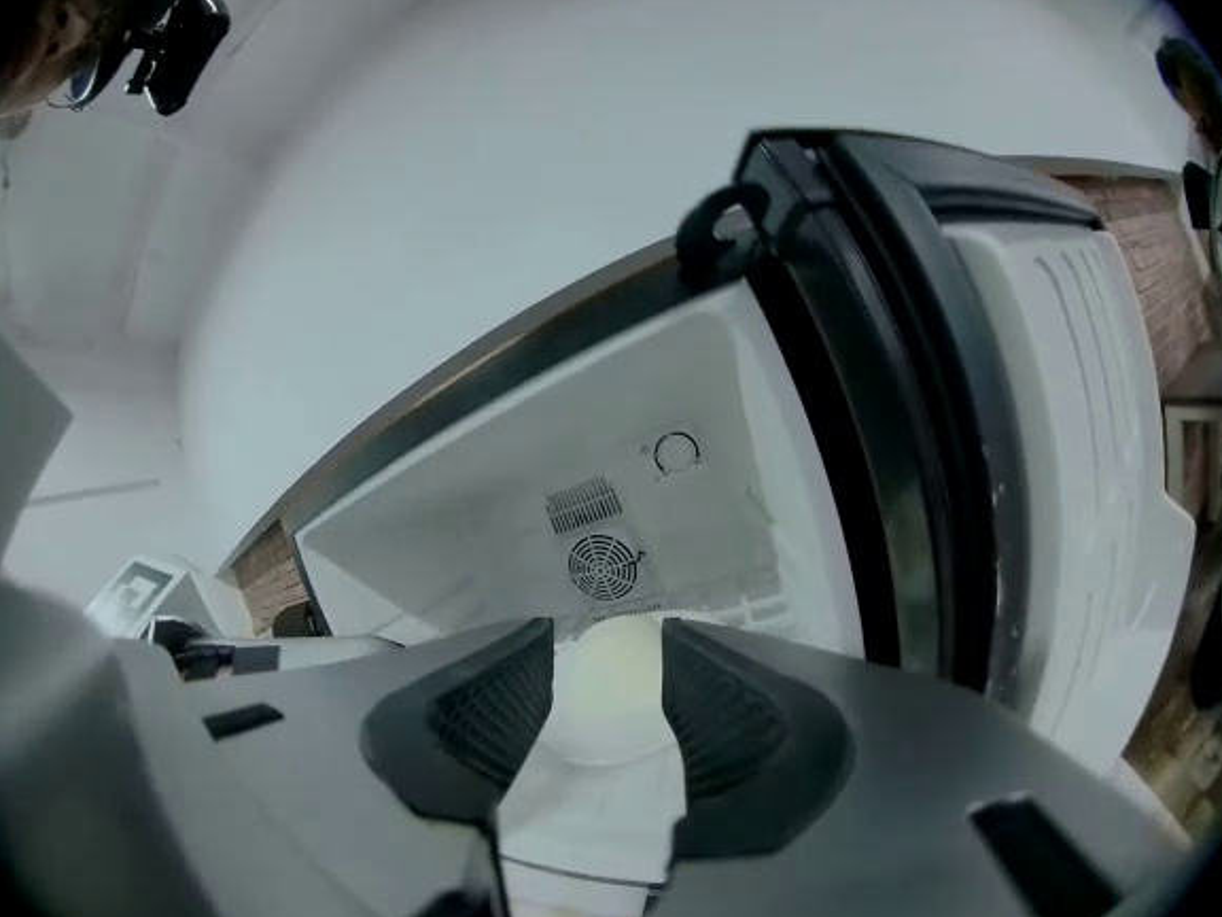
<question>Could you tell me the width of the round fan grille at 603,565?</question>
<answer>0.076m</answer>
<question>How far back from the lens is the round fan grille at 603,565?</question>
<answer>0.347m</answer>
